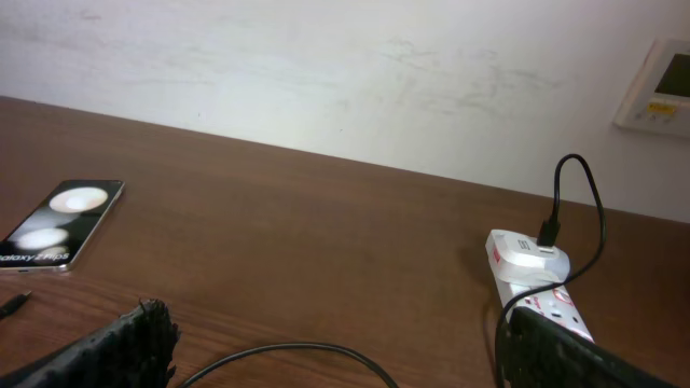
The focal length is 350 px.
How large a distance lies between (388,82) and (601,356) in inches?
21.16

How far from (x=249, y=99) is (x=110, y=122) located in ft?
0.895

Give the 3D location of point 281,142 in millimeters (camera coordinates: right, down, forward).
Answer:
(-109, -92, 639)

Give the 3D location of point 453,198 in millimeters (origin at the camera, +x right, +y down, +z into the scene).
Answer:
(176, 9, 553)

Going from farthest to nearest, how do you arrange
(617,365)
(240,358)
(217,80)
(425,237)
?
(217,80) → (425,237) → (240,358) → (617,365)

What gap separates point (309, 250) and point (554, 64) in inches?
17.60

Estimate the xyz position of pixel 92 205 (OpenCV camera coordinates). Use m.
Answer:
(-0.288, 0.014, 0.400)

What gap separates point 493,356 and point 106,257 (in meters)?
0.374

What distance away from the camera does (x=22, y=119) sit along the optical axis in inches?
23.81

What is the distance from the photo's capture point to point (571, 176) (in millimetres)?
582

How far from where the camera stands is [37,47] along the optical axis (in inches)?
24.89

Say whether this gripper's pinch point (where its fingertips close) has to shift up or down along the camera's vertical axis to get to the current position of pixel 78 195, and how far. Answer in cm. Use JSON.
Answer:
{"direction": "up", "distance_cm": 3.2}

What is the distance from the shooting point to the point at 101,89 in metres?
0.649

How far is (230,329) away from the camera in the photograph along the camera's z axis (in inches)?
11.40

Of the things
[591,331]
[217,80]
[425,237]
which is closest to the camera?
[591,331]

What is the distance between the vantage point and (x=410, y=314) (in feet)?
1.084

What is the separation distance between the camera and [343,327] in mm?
307

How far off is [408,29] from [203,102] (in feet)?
1.227

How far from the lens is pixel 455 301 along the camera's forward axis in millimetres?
353

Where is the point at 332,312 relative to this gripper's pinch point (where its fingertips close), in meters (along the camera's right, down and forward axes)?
(-0.008, 0.074, 0.225)

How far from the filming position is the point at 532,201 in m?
0.583

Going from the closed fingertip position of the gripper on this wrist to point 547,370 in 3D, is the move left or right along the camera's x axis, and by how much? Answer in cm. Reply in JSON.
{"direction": "right", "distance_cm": 4.6}

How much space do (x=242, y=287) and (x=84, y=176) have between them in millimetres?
309

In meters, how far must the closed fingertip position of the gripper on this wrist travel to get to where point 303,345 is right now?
0.211

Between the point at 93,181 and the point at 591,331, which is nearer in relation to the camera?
the point at 591,331

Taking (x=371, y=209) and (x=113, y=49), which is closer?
(x=371, y=209)

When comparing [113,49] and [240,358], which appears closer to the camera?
[240,358]
